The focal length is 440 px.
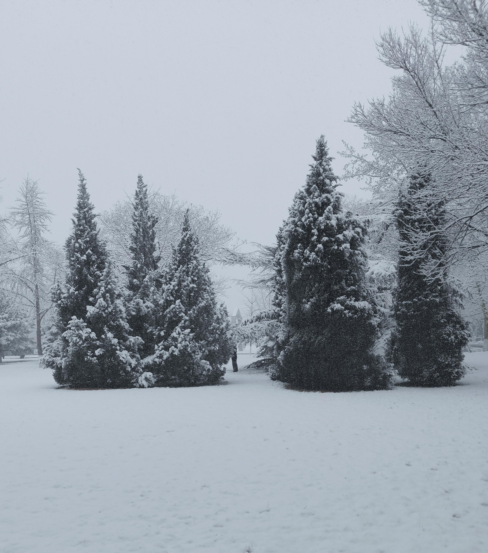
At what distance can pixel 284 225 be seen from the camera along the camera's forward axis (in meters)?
16.2

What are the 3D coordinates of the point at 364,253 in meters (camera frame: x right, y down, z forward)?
(3.80, -0.71, 13.94)

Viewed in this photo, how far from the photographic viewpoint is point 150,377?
1490 centimetres

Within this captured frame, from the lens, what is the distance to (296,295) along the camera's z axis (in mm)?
14094

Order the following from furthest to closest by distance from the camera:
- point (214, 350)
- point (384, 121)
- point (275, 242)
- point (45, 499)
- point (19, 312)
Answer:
point (19, 312)
point (275, 242)
point (214, 350)
point (384, 121)
point (45, 499)

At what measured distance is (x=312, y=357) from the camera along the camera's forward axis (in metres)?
13.4

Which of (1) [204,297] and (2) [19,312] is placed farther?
(2) [19,312]

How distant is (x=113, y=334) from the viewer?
1518cm

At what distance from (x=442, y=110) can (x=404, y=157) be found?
1626 millimetres

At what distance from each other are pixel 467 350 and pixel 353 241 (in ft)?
16.4

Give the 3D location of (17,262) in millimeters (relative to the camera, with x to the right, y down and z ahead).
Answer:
(-15721, -979, 30656)

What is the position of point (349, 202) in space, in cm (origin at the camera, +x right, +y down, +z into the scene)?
(664, -463, 2778)

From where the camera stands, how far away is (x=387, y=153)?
10.9m

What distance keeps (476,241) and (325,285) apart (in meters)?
4.31

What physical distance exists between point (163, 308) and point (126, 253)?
13.4 m

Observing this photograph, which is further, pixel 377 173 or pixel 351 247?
pixel 377 173

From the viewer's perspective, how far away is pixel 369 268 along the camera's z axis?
15.5 metres

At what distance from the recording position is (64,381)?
607 inches

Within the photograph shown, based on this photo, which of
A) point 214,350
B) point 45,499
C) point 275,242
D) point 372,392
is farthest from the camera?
point 275,242

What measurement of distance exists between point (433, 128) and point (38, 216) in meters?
28.2

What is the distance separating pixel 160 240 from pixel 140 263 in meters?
10.7

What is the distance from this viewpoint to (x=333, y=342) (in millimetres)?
13070

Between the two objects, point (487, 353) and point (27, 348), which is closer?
point (487, 353)
